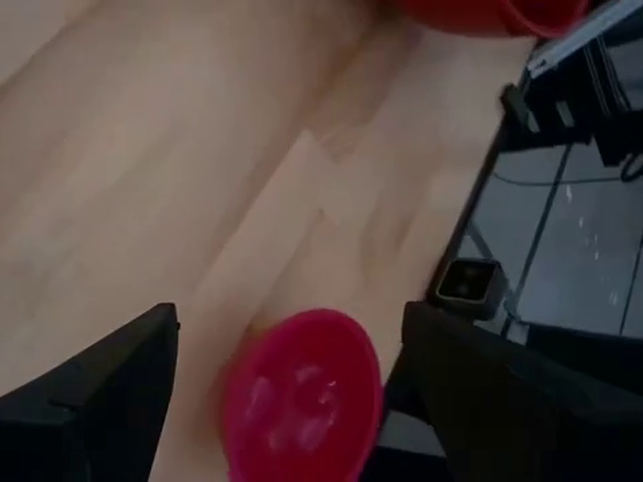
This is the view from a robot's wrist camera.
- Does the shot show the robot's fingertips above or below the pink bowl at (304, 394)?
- above
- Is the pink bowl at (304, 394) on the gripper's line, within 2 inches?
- no
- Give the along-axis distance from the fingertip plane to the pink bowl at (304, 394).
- approx. 13.8 centimetres
